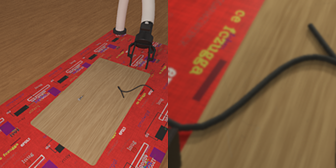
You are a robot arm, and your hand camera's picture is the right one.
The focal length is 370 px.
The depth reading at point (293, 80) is 0.258 m.
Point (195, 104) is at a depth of 0.246 m.
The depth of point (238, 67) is 0.265 m.
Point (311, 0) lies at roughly 0.315 m from the camera.
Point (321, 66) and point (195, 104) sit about 0.092 m from each other.
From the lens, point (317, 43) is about 0.282 m away.
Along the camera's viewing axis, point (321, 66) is 0.266 m out.
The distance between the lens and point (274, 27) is 0.292 m.
